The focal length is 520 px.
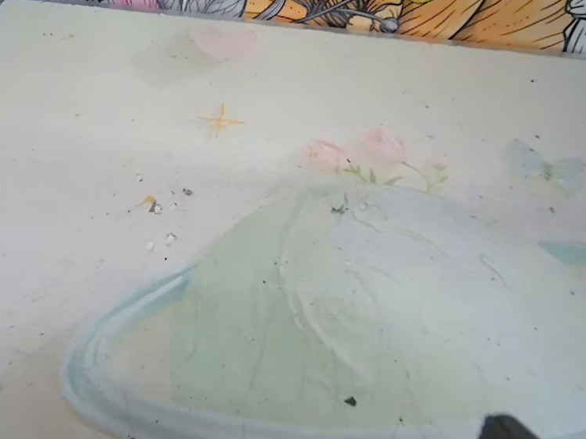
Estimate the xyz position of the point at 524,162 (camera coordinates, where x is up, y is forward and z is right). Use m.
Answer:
(0.034, 0.328, 0.134)

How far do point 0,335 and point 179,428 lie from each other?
8.5 cm

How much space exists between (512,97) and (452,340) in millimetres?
200

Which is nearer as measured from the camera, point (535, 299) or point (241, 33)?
point (535, 299)

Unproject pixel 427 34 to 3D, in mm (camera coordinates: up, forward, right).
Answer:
(151, 453, 113)

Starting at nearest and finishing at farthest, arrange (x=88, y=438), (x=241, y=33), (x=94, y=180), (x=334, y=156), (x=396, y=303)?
(x=88, y=438), (x=396, y=303), (x=94, y=180), (x=334, y=156), (x=241, y=33)

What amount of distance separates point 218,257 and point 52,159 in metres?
0.11

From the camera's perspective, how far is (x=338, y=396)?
21.9 cm

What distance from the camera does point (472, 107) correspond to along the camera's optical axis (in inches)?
14.18

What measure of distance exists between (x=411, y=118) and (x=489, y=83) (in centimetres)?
7.7

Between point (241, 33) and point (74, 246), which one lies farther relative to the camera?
point (241, 33)

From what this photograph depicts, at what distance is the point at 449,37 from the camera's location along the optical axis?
45.6 centimetres

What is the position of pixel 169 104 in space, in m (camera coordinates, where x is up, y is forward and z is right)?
(0.070, 0.326, -0.081)

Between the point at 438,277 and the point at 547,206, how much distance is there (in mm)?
87

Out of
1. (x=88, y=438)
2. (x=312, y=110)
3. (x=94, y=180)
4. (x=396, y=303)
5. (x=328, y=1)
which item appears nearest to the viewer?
(x=88, y=438)

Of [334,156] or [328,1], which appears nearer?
[334,156]

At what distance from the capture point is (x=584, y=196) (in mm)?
315

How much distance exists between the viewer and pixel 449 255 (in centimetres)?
27.4

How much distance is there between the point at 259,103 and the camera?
1.110 feet

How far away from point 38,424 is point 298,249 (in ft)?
0.43

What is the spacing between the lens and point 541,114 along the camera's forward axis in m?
0.36

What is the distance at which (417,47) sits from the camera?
40.5 cm

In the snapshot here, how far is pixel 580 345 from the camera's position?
250 millimetres
